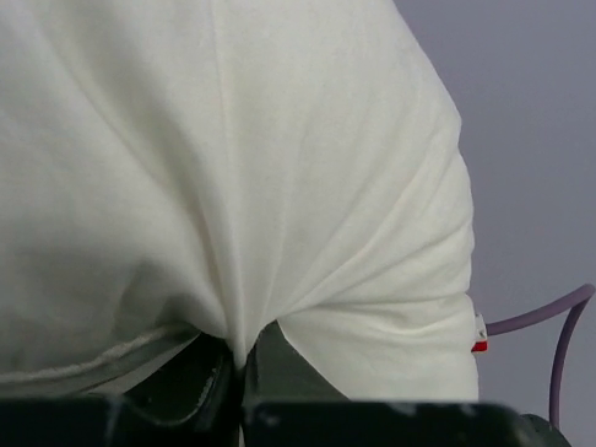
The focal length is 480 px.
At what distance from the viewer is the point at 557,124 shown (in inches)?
23.98

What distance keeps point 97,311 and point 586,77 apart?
0.643 metres

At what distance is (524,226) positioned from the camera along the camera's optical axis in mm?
633

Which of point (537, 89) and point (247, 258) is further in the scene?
point (537, 89)

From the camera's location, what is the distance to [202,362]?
0.300 feet

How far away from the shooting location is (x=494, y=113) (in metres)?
0.656

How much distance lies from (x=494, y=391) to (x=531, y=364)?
0.064 meters

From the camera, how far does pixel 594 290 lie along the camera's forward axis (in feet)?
1.867

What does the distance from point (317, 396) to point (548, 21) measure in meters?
0.675

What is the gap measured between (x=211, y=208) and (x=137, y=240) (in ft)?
0.058

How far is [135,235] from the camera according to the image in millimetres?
103

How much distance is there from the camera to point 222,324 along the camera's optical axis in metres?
0.111

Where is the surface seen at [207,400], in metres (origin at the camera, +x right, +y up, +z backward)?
(-0.014, -0.027, -0.073)

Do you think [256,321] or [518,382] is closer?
[256,321]

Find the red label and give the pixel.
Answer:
(478, 345)

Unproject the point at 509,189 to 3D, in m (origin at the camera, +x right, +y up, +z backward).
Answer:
(0.271, 0.043, -0.643)

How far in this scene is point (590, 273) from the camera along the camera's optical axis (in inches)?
23.06

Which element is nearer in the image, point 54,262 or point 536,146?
point 54,262
